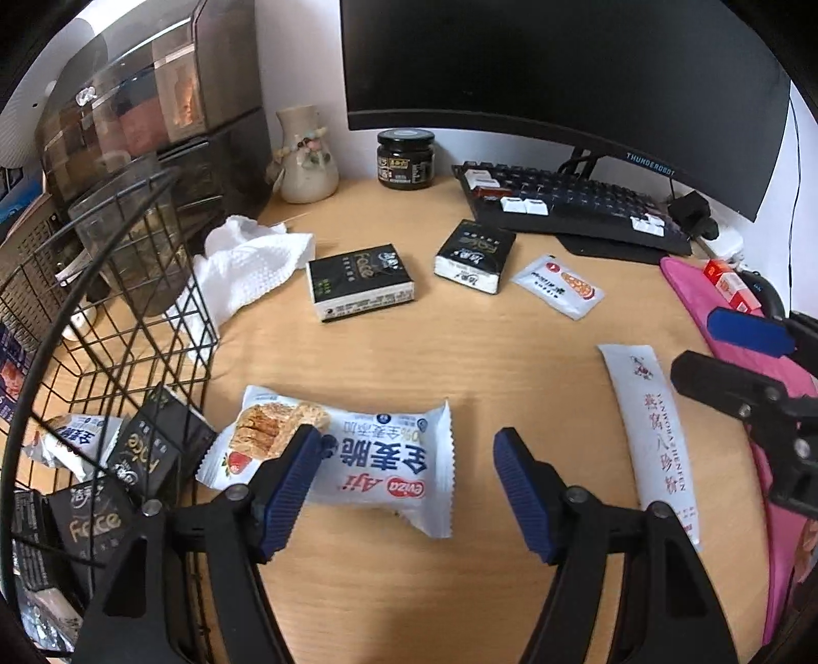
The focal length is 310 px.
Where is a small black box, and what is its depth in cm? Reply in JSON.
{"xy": [473, 257], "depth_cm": 20.7}
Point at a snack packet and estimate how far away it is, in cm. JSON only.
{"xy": [546, 277], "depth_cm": 22.2}
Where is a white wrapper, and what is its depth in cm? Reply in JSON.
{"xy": [660, 459], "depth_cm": 12.3}
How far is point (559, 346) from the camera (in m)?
0.184
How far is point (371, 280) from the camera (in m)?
0.191
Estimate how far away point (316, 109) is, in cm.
24.7
